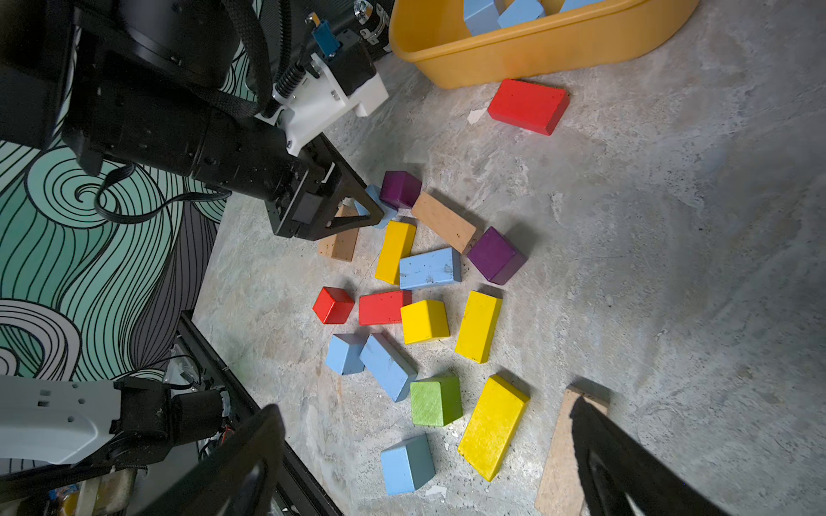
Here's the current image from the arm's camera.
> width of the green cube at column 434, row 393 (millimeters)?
40
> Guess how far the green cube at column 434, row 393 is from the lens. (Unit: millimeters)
227
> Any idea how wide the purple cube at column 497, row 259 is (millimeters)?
36
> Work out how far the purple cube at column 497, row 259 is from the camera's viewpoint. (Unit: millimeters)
217
